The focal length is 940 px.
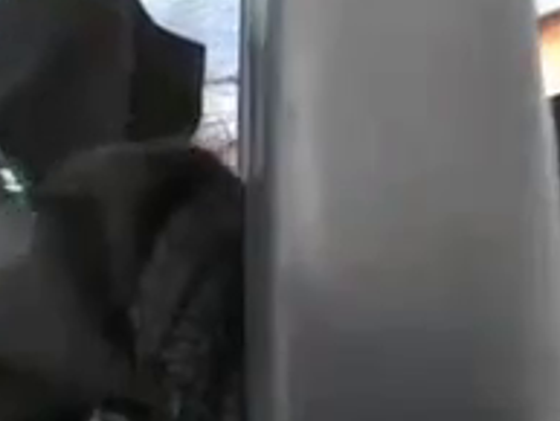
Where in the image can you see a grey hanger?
[398,91]

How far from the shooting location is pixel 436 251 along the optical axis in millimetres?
57

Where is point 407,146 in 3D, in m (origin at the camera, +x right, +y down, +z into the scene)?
(0.008, -0.004, 0.059)

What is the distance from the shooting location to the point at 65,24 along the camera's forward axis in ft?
1.52

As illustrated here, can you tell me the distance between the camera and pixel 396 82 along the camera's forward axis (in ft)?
0.20

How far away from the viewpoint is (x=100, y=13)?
0.47 meters

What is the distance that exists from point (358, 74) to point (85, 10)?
43.1 cm

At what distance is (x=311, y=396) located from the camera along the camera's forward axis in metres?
0.05

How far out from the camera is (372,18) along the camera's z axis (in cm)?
6.2

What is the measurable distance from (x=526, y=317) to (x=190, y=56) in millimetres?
451

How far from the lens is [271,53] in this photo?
64mm

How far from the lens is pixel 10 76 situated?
453 mm

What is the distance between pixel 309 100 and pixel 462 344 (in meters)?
0.02

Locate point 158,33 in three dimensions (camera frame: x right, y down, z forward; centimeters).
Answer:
(-6.5, -9.4, 49.3)

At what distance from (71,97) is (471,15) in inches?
16.49
